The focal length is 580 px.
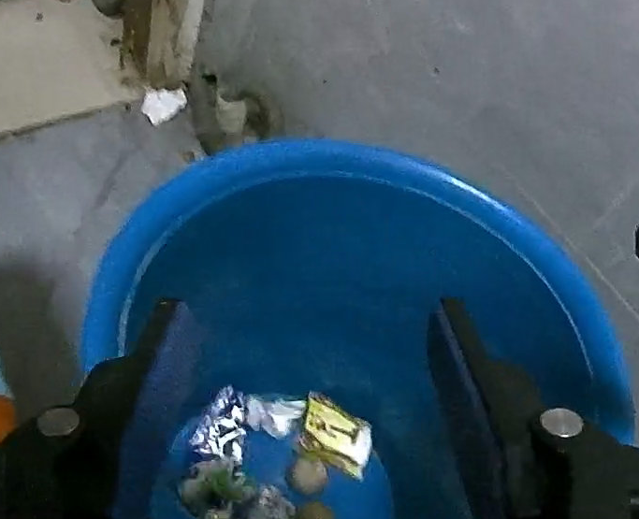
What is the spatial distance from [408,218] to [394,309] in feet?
0.27

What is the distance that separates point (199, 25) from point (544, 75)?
1.824 ft

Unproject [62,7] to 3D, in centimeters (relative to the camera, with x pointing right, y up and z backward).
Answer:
(-51.0, 47.9, -96.8)

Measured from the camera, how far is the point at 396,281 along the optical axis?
1.284ft

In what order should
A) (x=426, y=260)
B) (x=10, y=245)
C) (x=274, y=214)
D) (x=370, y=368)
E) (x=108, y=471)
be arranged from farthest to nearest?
(x=10, y=245) → (x=370, y=368) → (x=426, y=260) → (x=274, y=214) → (x=108, y=471)

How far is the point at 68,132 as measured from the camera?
0.82 meters

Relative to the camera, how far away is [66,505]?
0.07 meters

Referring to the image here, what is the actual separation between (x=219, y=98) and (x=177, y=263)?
632 millimetres

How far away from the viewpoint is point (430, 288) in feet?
1.25

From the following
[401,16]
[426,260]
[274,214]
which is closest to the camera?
[274,214]

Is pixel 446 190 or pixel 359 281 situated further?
pixel 359 281

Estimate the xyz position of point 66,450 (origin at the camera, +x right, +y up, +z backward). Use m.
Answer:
(-0.038, -0.030, -0.078)

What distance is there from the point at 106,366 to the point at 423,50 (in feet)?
1.98

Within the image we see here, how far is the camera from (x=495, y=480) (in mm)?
75

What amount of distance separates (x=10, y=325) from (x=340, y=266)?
468mm

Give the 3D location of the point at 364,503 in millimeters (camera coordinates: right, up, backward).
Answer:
(39, -212, -464)

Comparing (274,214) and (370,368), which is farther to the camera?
(370,368)

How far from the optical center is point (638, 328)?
21.21 inches

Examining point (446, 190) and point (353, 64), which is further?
point (353, 64)

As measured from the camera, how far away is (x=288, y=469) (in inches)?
18.49

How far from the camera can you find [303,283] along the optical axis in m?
0.40

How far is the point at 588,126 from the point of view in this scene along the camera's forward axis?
500 millimetres

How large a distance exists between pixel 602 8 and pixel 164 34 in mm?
651
